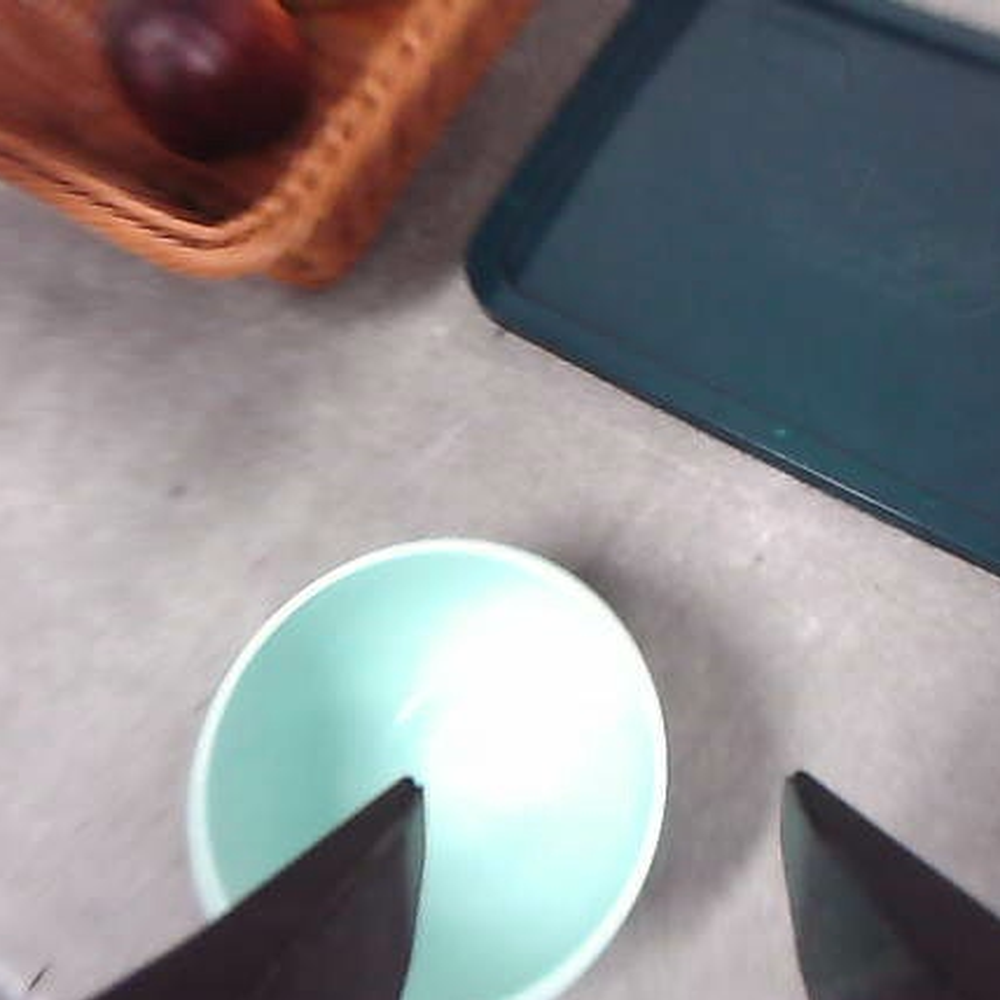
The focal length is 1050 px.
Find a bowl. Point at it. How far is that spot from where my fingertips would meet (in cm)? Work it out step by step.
Where the fingertips would meet: pixel (606, 810), depth ~ 12.3 cm
Bowl: pixel (463, 667), depth ~ 31.7 cm
Forward = object depth - fingertip depth = 31.7 - 12.3 = 19.4 cm
Right of the fingertips ~ -4.1 cm
Down from the fingertips ~ 0.3 cm
Distance = sqrt(forward**2 + right**2 + down**2) = sqrt(19.4**2 + (-4.1)**2 + 0.3**2) = 19.8 cm
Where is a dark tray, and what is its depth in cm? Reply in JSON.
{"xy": [996, 286], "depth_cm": 32.2}
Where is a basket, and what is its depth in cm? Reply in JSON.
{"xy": [1, 80], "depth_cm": 38.7}
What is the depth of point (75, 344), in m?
0.389
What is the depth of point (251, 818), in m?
0.268
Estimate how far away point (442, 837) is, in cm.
30.2
